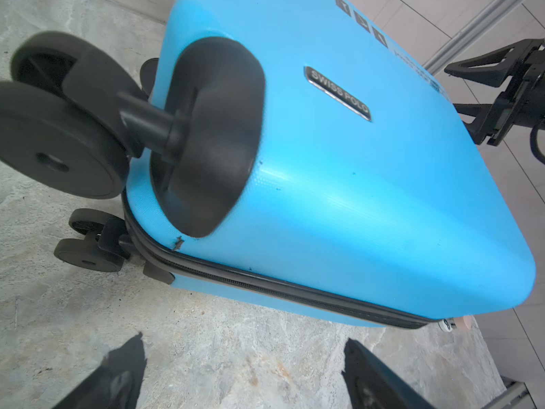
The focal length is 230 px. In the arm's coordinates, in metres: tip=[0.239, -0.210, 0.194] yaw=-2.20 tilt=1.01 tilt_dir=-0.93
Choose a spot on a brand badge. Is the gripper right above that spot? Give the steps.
Brand badge: at (338, 94)
Where the gripper would land: (167, 347)
Offset right in the image ≈ 0.053 m
Offset up in the image ≈ 0.135 m
Image right, in the arm's axes = (cos(yaw), sin(yaw)) = (cos(-2.20), sin(-2.20)) = (-0.589, -0.808)
Image up, in the arm's axes = (-sin(yaw), cos(yaw)) = (0.808, -0.589)
Move = offset right × image right + offset up × image up = 0.053 × (-0.589, -0.808) + 0.135 × (0.808, -0.589) = (0.078, -0.122) m
New position = tip + move = (0.239, -0.210) + (0.078, -0.122) = (0.317, -0.332) m
Distance to move = √(0.078² + (-0.122)²) = 0.145 m
Lined up (within 0.02 m)? 0.145 ≥ 0.02, so no
